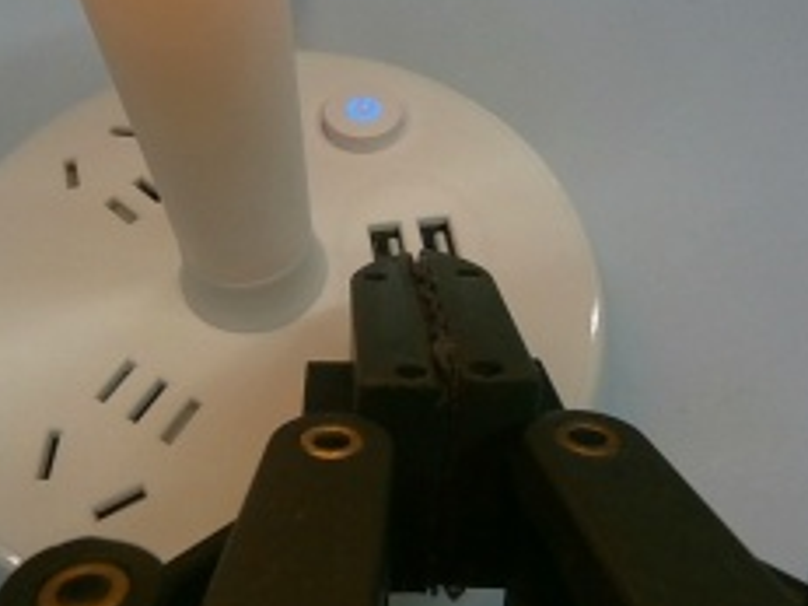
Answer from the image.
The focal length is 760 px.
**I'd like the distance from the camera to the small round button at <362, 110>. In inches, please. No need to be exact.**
The camera is 6 inches from the small round button at <362, 110>.

